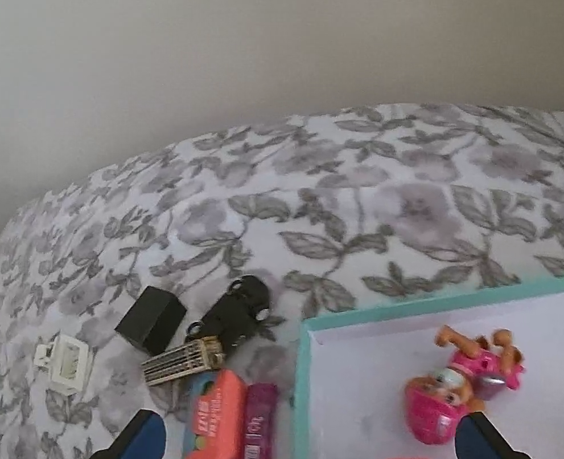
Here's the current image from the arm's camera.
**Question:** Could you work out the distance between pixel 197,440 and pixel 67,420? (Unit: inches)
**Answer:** 6.5

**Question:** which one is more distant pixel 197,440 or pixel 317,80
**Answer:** pixel 317,80

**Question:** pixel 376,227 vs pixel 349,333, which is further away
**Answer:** pixel 376,227

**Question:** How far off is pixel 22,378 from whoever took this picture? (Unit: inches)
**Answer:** 12.0

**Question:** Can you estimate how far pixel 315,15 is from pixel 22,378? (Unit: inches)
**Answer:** 22.2

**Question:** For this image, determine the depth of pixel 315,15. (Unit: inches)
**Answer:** 15.4

